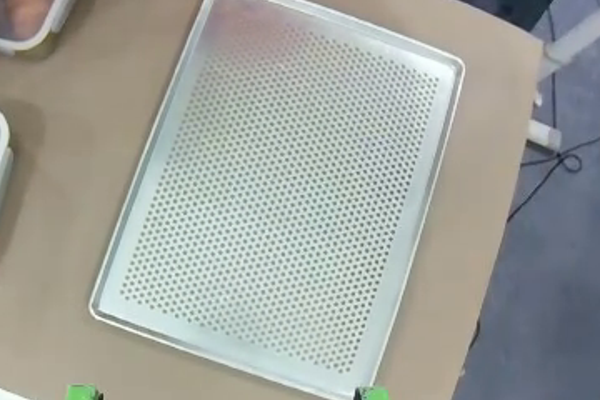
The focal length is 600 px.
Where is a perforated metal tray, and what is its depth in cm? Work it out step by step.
Position in the image: (259, 255)
Endpoints: (224, 362), (344, 15)
Size in pixels = sqrt((344 - 224)^2 + (362 - 15)^2) = 367 px
Real size: about 40.8 cm
Depth = focal length * real size / size in pixels = 600 * 40.8 / 367 = 66.7 cm
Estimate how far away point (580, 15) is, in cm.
161.4
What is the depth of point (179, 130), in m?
0.639
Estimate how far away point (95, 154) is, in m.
0.638
